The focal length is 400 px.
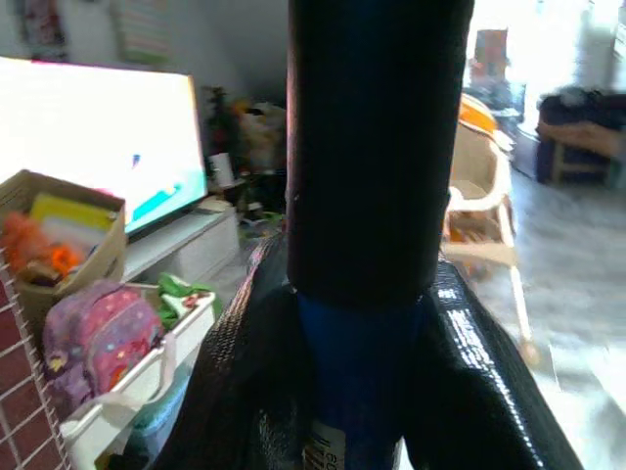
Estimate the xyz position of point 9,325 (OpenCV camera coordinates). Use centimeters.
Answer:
(-37.6, 11.9, 48.4)

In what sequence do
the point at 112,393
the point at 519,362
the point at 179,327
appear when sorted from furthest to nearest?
the point at 179,327 → the point at 112,393 → the point at 519,362

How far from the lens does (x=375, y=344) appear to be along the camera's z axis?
2.40 inches

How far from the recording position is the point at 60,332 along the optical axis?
0.714 meters

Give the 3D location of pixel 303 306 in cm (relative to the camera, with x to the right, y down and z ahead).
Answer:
(-0.2, 1.2, 6.3)

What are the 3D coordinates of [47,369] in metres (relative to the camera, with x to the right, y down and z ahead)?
(-0.476, 0.250, 0.700)

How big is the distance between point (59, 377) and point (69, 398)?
4.2 centimetres

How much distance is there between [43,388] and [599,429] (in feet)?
4.247

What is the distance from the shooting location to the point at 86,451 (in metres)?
0.665

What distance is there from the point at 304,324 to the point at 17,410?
0.611 meters

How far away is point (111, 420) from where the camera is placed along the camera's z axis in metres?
0.727

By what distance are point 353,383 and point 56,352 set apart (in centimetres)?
82.3

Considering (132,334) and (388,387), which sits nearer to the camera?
(388,387)

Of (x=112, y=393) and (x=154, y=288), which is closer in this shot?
(x=112, y=393)

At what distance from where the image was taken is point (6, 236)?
0.830 m

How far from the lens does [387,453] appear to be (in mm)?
71

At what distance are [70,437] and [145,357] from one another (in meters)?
0.201

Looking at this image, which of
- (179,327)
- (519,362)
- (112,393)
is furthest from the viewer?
(179,327)

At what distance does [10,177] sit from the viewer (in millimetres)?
902

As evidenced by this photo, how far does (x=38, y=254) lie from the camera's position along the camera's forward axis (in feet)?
2.750

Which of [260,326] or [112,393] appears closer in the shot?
[260,326]

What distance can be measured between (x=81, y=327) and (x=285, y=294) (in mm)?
792

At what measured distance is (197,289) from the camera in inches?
41.57
